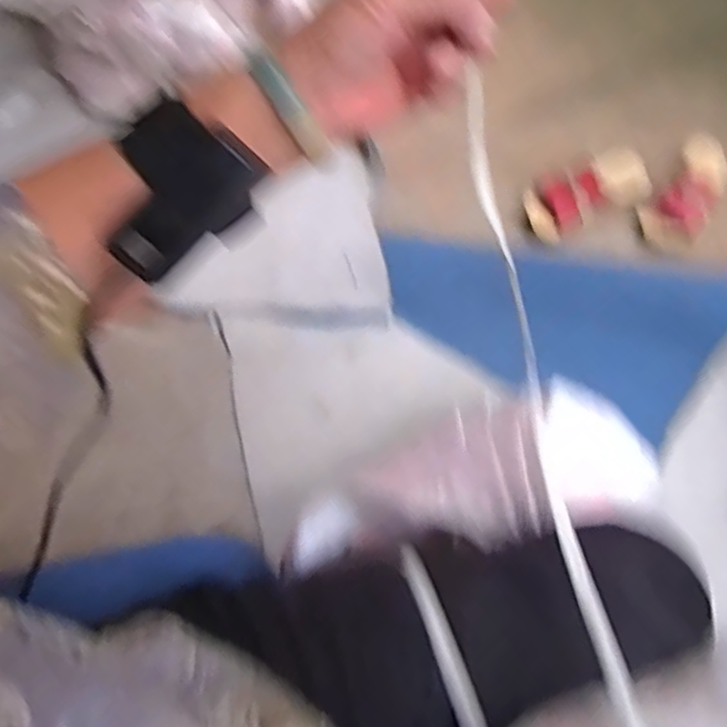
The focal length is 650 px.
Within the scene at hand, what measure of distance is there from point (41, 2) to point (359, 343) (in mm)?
664

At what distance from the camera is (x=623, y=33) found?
1300mm

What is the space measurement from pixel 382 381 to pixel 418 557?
476 millimetres

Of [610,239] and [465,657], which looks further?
[610,239]

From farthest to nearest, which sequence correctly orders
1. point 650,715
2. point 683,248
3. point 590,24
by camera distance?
point 590,24 > point 683,248 > point 650,715

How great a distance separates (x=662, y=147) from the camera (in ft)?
3.605

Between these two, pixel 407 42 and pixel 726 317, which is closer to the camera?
pixel 407 42

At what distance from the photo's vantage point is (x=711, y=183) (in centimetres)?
97.6

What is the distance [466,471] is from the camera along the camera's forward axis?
70.9 cm

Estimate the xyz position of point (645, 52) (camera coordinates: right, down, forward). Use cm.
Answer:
(61.1, -67.7, 127.9)

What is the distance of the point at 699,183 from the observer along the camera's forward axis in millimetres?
980

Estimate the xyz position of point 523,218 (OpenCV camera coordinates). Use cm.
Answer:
(26.3, -23.9, 102.4)

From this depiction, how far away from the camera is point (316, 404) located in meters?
0.954

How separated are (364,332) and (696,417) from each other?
0.510 meters

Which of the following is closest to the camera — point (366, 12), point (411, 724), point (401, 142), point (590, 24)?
point (366, 12)

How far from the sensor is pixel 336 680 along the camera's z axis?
41.3 centimetres

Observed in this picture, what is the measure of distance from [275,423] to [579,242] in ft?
1.757

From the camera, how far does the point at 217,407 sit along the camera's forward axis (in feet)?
3.171

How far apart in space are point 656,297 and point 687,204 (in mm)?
200

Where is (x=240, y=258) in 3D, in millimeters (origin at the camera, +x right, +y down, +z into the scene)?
(-177, -158, 973)

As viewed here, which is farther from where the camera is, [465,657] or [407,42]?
[465,657]

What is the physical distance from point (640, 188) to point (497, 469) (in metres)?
0.610

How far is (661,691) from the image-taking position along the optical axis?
366 mm
